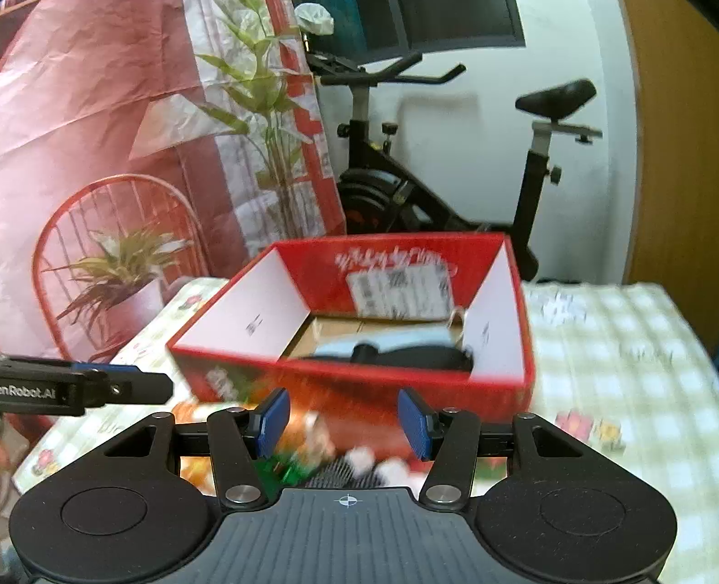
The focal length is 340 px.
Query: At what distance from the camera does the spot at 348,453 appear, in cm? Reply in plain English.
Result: Along the camera's viewing axis, the spot at 348,453 is 25.4 cm out.
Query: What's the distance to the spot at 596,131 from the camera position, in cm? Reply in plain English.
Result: The spot at 596,131 sits 66.1 cm from the camera.
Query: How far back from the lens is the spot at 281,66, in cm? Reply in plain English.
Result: The range from the camera to the spot at 281,66 is 80.8 cm.
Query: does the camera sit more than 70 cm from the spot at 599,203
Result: Yes.
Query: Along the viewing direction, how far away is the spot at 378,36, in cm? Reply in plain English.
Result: Seen from the camera, the spot at 378,36 lies at a depth of 119.2 cm.
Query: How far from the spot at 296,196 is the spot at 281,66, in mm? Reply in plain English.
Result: The Euclidean distance from the spot at 281,66 to the spot at 296,196 measures 406 mm.
